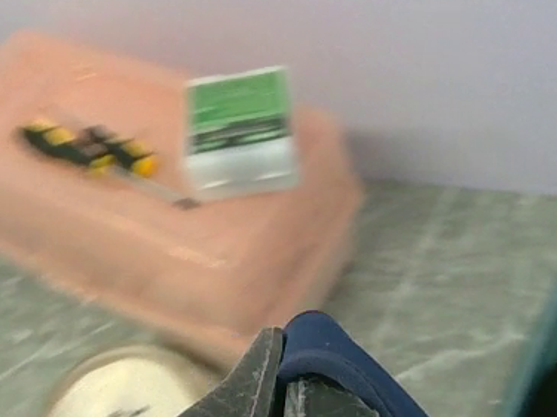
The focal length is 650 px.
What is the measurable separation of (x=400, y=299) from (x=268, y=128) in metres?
0.279

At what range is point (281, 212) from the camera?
0.524 metres

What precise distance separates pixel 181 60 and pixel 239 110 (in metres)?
0.259

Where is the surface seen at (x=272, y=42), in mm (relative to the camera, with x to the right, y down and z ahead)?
(-5, -174, 698)

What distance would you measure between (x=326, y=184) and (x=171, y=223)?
0.487 feet

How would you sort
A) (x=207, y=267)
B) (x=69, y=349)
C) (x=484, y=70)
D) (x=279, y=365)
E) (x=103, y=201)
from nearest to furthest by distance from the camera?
(x=279, y=365), (x=207, y=267), (x=103, y=201), (x=484, y=70), (x=69, y=349)

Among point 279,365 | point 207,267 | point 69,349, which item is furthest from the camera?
point 69,349

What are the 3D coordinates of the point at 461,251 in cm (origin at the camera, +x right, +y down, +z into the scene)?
(20.5, 4.9, 71.0)

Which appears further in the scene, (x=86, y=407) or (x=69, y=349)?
(x=69, y=349)

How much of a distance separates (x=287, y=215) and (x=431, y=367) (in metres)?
0.232

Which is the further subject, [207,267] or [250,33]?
[250,33]

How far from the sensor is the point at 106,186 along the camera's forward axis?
554 millimetres

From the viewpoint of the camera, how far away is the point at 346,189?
0.629 metres

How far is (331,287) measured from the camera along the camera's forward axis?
70.5cm

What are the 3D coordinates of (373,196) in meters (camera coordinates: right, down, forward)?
(0.116, -0.014, 0.781)

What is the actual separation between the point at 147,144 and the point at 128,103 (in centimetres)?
6.6

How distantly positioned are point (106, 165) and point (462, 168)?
0.415 meters

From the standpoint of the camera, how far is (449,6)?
613 mm

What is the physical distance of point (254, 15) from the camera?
0.679 metres

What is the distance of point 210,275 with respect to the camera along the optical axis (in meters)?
0.503

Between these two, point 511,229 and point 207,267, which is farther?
point 511,229

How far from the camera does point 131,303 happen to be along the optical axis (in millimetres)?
599

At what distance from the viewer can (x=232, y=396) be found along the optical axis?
0.319 ft
